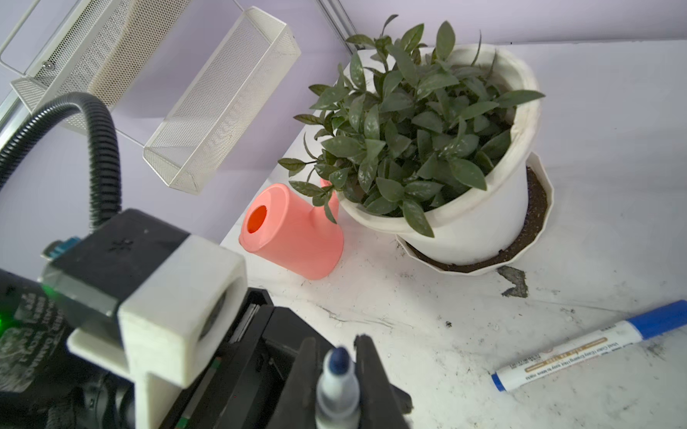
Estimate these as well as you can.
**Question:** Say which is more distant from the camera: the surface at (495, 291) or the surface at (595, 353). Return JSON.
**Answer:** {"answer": "surface at (495, 291)"}

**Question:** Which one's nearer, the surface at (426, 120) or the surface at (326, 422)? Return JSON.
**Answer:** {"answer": "surface at (326, 422)"}

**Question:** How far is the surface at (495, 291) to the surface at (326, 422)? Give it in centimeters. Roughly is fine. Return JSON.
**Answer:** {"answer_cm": 25}

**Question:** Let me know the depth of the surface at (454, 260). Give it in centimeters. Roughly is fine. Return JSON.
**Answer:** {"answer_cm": 27}

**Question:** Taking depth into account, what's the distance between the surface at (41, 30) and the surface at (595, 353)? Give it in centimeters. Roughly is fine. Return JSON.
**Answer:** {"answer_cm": 75}

